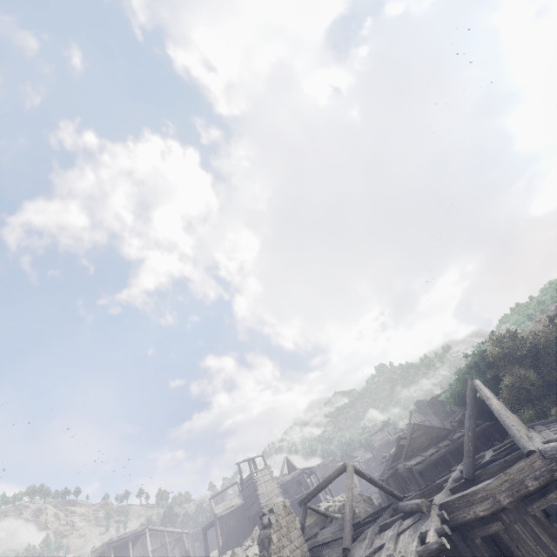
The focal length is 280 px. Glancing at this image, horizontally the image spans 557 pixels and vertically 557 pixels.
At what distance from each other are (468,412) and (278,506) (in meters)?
10.5

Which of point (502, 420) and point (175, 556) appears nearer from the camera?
point (502, 420)

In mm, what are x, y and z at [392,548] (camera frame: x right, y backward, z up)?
(4250, -10422, -10112)

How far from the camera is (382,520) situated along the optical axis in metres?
15.8

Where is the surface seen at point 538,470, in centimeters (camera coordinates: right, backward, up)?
(927, -994, -685)

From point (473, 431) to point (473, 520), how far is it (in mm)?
4195

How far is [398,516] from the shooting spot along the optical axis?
14.1 m

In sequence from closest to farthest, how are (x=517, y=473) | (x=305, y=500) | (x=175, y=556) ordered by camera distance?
1. (x=517, y=473)
2. (x=305, y=500)
3. (x=175, y=556)

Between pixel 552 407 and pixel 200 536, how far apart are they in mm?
94934

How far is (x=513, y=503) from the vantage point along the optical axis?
1005 cm

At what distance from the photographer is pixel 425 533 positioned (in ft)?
33.4

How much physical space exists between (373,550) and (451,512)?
11.3ft

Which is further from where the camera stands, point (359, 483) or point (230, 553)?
point (359, 483)

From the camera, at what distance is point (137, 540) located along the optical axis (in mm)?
41469

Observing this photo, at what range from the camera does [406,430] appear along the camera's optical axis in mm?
75188

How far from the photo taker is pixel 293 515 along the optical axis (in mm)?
13711

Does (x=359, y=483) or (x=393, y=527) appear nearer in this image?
(x=393, y=527)

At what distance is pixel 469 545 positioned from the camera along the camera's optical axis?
34.5 feet

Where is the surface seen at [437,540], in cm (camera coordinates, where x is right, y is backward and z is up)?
(534, -937, -883)

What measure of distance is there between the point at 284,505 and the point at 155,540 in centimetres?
4465

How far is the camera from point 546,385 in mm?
22062

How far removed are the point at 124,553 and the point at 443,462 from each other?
46174 millimetres

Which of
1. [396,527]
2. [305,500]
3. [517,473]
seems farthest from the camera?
[305,500]
